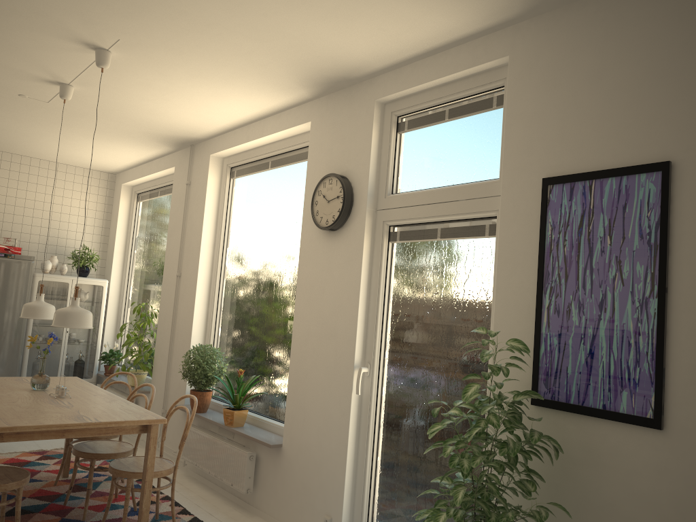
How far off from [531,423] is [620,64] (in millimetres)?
1561

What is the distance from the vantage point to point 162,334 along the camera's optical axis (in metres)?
5.78

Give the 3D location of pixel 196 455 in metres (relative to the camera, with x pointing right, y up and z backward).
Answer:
(-1.19, -1.56, -4.74)

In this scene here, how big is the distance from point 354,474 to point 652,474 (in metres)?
1.78

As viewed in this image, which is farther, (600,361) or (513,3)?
(513,3)

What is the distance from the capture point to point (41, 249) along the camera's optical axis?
6.88 meters

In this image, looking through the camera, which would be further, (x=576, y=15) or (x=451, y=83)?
(x=451, y=83)

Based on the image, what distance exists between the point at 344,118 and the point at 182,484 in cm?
306

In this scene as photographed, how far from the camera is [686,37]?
7.55 feet

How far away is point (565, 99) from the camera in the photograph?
268cm

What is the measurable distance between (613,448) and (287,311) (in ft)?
8.63

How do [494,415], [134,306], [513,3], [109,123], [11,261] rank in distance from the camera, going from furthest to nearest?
[134,306] > [11,261] > [109,123] > [513,3] > [494,415]

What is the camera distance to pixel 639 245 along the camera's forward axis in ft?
7.64

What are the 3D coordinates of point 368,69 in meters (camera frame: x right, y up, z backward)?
(0.12, 1.13, -3.63)

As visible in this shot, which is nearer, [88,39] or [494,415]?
[494,415]

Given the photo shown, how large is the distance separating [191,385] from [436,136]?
9.46 feet

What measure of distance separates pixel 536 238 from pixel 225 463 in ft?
9.44

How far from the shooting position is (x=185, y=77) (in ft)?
13.1

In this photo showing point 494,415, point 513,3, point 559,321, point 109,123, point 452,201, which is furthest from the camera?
point 109,123

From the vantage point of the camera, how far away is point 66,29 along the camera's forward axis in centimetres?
341

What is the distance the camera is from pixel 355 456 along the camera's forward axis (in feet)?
11.7

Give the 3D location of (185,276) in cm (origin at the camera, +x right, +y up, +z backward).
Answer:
(-148, -18, -552)

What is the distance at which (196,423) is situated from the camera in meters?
5.01
